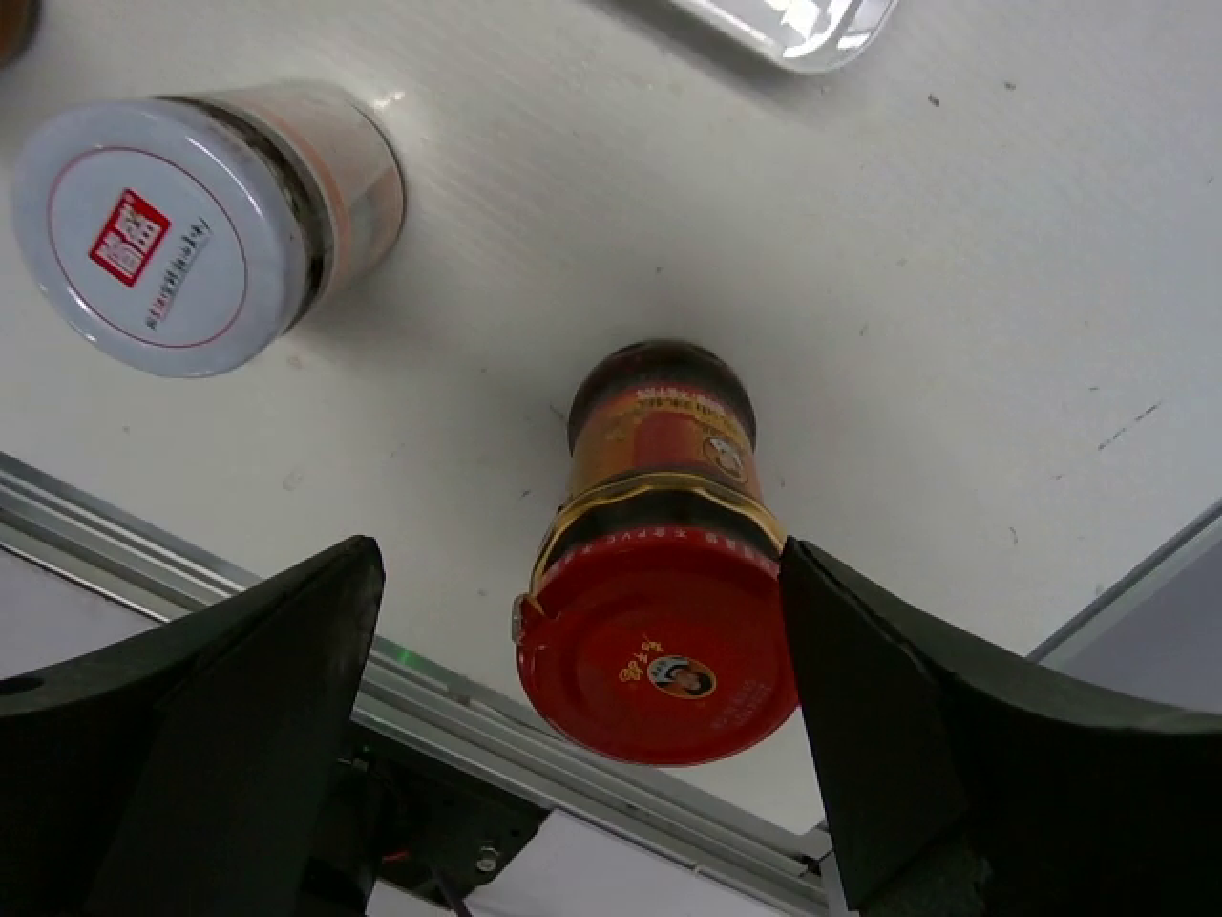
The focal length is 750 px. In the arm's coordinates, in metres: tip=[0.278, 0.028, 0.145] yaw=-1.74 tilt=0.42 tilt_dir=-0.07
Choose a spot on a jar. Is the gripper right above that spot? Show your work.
Jar: at (188, 224)
Spot straight below the gripper: (586, 510)
Offset right in the picture ≈ -0.089 m
Offset up in the picture ≈ 0.056 m
Picture right, in the arm's axes = (cos(yaw), sin(yaw)) = (cos(-1.74), sin(-1.74)) = (-0.168, -0.986)
Picture up, in the arm's axes = (-sin(yaw), cos(yaw)) = (0.986, -0.168)
Move = offset right × picture right + offset up × picture up = -0.089 × (-0.168, -0.986) + 0.056 × (0.986, -0.168) = (0.070, 0.078) m
Target = tip + move = (0.278, 0.028) + (0.070, 0.078) = (0.348, 0.106) m
Distance to move = √(0.070² + 0.078²) = 0.105 m
Lined up (within 0.02 m)? 0.105 ≥ 0.02, so no
